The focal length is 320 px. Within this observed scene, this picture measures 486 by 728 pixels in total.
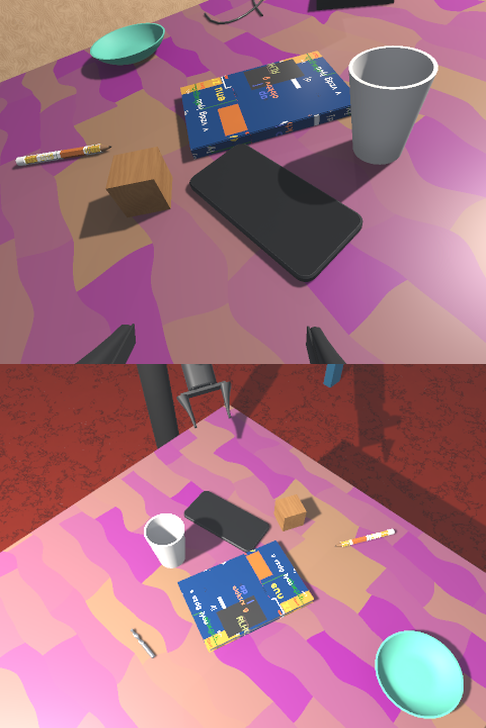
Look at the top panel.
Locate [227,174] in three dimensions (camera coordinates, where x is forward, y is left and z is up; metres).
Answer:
(0.322, 0.014, 0.008)

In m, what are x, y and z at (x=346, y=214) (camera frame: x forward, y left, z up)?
(0.267, -0.086, -0.027)

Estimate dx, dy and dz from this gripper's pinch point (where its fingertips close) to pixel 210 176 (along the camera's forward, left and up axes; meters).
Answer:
(0.207, 0.025, 0.061)

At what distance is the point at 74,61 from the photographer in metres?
0.590

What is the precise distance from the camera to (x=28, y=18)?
645mm

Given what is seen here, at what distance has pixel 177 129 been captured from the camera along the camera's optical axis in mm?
401

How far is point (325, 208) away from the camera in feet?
0.900

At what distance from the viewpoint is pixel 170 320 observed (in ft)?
0.796

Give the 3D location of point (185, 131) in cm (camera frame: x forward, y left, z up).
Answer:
(39.6, 7.0, 6.2)

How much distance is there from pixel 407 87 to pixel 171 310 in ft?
0.795

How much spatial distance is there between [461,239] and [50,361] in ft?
1.044

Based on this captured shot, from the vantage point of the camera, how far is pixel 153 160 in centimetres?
30.1

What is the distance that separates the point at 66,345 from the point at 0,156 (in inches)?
11.81

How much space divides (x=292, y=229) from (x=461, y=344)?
0.132 metres

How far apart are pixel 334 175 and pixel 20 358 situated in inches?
11.59

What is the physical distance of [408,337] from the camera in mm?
207

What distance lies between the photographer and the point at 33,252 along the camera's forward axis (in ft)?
1.016

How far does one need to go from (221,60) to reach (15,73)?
1.569 feet

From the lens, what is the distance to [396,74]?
287 millimetres
